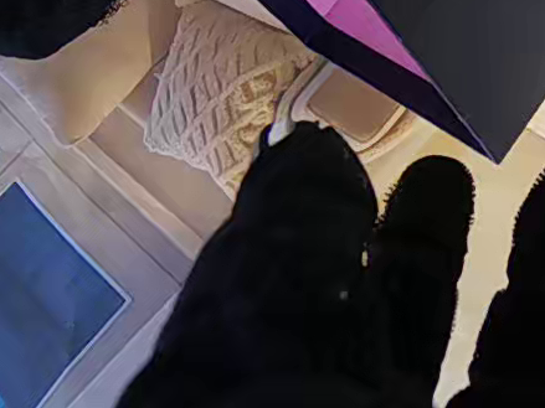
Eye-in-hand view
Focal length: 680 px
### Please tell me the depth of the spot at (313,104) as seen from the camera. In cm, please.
64.9

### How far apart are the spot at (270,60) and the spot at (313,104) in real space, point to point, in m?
0.073

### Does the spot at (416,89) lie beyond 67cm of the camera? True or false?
false

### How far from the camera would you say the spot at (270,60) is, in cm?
68.6

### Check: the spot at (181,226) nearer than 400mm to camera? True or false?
false

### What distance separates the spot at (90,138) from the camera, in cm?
75.6

